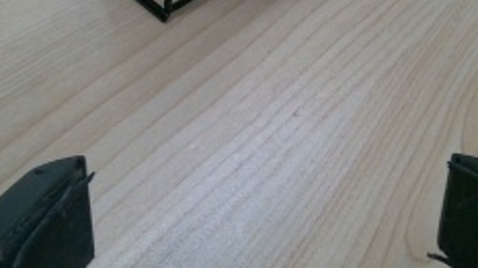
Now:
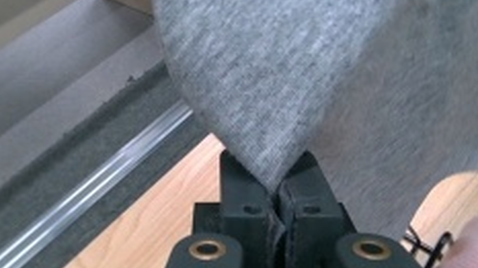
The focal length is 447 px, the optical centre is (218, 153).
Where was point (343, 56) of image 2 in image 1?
moved
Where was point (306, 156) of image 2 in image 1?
moved
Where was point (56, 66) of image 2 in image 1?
out of view
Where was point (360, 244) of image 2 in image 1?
on the gripper
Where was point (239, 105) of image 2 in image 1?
moved
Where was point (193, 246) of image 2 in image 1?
on the gripper
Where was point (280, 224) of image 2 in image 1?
on the gripper
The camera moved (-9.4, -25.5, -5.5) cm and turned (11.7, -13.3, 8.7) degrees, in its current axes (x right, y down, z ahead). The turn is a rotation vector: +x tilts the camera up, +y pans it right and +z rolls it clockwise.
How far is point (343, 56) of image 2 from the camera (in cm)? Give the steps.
Same point in image 1: it moved, so can't triangulate
Estimated depth ≈ 8.7 cm
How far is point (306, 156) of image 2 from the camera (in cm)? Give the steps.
Same point in image 1: it moved, so can't triangulate
Estimated depth ≈ 10.4 cm
